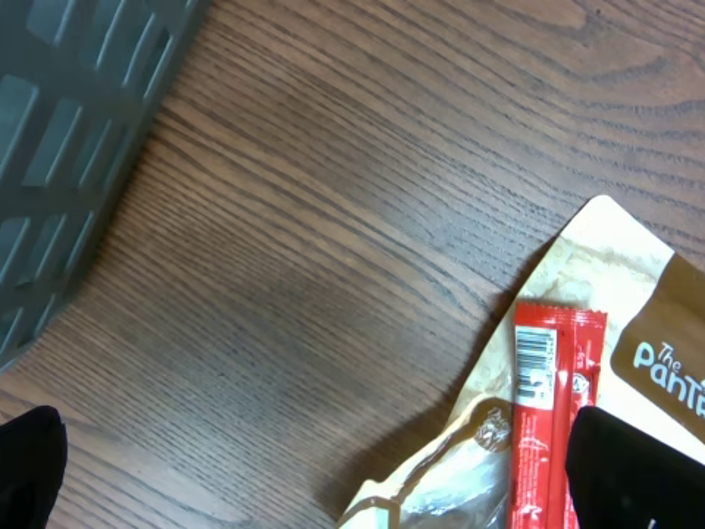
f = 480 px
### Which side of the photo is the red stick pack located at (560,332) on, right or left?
right

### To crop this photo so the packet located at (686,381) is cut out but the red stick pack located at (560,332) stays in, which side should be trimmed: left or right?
right

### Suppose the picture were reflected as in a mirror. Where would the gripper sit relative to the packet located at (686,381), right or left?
right

